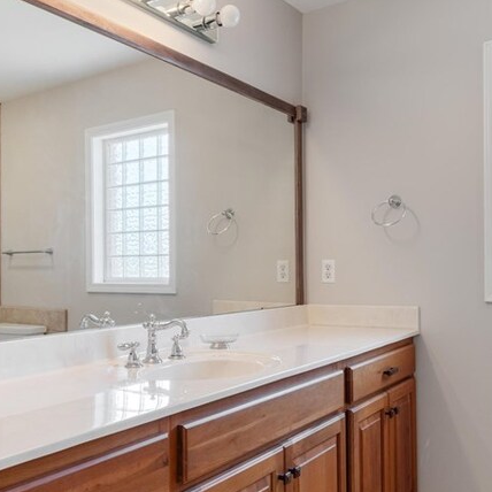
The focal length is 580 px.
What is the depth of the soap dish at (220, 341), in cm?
202.5
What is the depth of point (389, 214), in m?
2.533
